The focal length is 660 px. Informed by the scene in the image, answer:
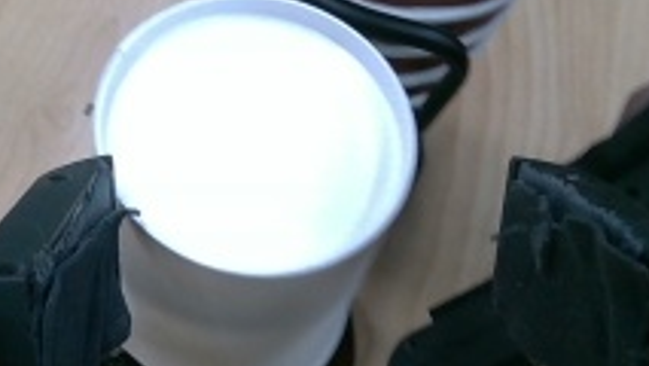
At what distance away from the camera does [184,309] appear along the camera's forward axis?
0.435 feet

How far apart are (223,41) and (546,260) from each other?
8.1cm

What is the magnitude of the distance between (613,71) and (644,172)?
198mm

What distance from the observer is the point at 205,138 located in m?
0.130

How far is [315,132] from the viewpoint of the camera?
13.5 cm

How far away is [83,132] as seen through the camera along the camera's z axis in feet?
0.904

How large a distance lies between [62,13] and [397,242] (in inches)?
7.31

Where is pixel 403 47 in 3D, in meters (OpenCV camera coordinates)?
(0.020, -0.036, 0.179)

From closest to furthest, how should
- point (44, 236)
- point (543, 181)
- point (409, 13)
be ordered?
point (44, 236) < point (543, 181) < point (409, 13)

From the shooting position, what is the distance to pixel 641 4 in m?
0.383

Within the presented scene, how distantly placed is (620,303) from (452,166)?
0.233 metres

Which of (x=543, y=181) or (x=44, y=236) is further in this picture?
(x=543, y=181)

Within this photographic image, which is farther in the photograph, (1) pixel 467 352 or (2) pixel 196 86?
(1) pixel 467 352

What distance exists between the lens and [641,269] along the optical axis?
0.246 ft

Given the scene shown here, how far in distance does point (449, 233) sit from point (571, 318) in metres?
0.206

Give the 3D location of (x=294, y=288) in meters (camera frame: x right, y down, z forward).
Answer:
(-0.006, 0.020, 0.126)

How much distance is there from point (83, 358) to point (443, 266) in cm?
21.9

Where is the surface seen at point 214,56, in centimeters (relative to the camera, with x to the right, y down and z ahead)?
(-2.3, -2.7, 13.8)

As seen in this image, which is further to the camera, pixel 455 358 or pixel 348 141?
pixel 455 358

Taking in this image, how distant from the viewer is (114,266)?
93 mm

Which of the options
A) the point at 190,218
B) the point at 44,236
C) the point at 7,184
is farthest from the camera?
the point at 7,184

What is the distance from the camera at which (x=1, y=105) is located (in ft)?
0.890

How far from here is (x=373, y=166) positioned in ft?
0.440
